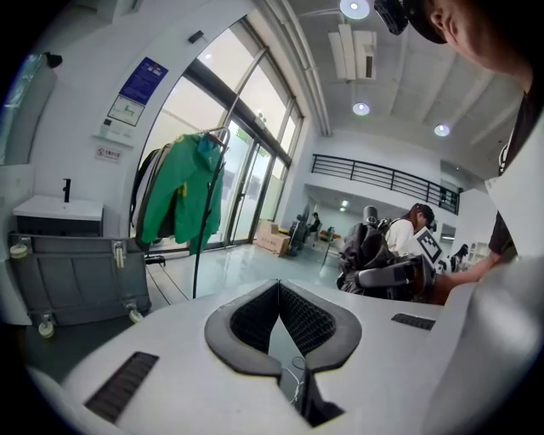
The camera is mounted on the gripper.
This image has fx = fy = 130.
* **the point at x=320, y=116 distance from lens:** 3.87 m
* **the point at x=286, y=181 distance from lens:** 4.02 m
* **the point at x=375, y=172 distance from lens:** 3.88 m
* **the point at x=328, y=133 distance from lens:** 4.60 m
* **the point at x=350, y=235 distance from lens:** 0.21 m
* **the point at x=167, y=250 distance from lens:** 1.55 m
